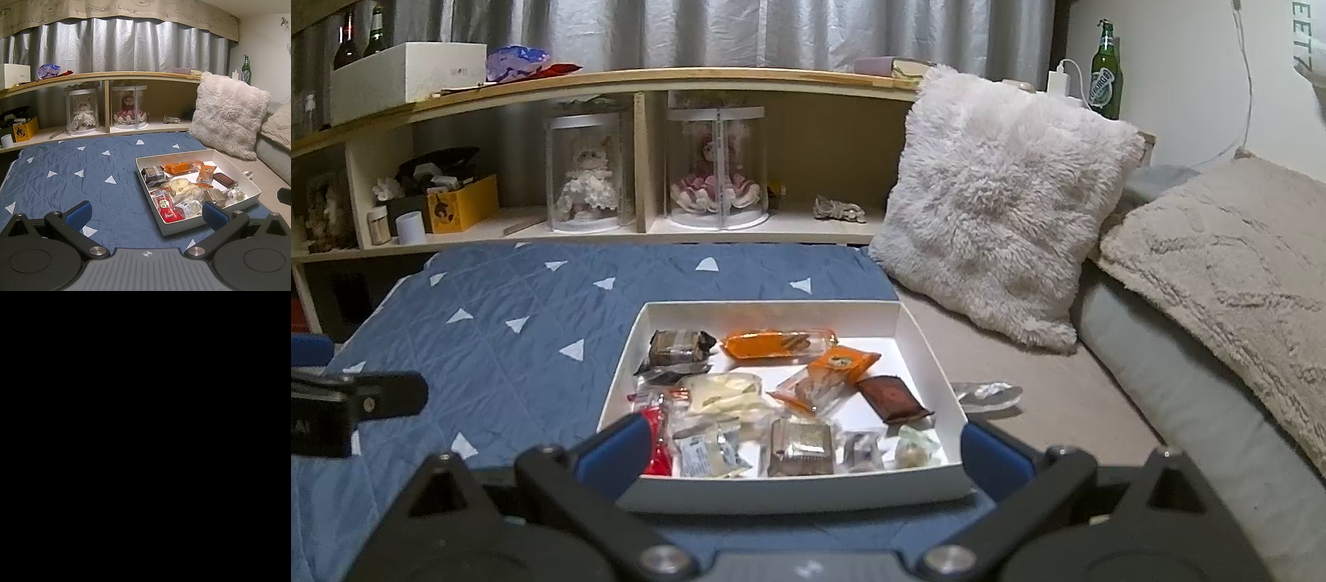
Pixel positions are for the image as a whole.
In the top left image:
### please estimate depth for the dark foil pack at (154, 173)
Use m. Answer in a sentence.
Along the camera's viewing axis, the dark foil pack at (154, 173) is 0.490 meters out.

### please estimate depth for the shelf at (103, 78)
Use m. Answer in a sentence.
Along the camera's viewing axis, the shelf at (103, 78) is 0.671 meters out.

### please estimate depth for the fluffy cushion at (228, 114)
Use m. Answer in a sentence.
Along the camera's viewing axis, the fluffy cushion at (228, 114) is 0.672 meters out.

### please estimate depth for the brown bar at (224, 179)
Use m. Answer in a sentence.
Along the camera's viewing axis, the brown bar at (224, 179) is 0.503 meters out.

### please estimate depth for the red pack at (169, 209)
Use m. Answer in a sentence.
Along the camera's viewing axis, the red pack at (169, 209) is 0.371 meters out.

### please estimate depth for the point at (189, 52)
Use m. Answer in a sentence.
Along the camera's viewing axis, the point at (189, 52) is 1.038 meters out.

